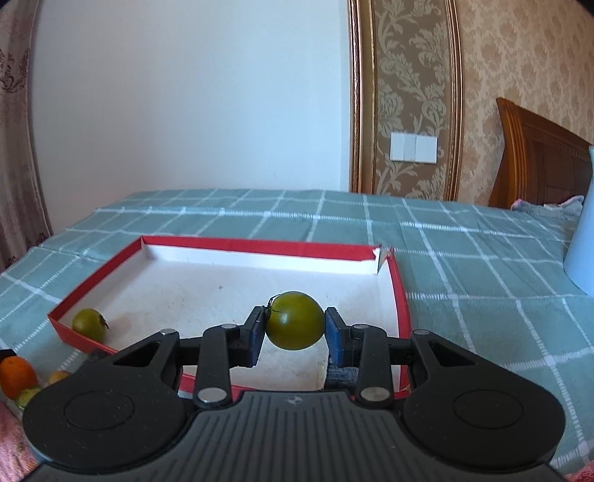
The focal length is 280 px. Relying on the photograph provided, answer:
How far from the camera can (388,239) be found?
0.404m

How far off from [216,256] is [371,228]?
24.9cm

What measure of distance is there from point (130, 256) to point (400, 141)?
791mm

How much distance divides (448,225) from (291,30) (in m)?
0.746

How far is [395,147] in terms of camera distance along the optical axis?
78.6 centimetres

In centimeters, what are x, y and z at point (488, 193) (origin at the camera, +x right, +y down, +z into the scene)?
(80.5, -22.4, 93.3)

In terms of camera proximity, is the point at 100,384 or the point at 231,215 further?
the point at 231,215

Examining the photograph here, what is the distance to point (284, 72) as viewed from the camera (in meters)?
0.744

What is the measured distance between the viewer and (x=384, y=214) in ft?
1.640

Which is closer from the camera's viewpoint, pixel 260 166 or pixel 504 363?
pixel 504 363

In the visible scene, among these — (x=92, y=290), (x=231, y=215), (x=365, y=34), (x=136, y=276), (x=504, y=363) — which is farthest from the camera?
(x=365, y=34)

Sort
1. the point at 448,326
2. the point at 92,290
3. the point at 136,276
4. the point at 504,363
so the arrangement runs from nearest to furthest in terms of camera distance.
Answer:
the point at 504,363, the point at 448,326, the point at 92,290, the point at 136,276

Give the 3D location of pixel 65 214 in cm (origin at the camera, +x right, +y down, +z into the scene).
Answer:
(-92.7, -13.6, 83.7)

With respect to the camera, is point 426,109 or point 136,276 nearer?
point 136,276

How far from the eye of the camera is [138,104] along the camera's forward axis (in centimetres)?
72.8

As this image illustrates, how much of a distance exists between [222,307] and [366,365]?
8.51 inches

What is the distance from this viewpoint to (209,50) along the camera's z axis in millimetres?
686

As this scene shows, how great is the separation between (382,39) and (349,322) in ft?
2.710

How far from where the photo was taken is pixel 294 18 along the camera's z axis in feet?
2.175

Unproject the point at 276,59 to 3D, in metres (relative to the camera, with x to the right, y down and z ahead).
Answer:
(-0.056, -0.587, 0.722)

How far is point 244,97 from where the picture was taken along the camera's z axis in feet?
2.516

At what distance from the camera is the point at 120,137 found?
2.509ft

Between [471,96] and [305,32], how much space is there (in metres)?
0.640
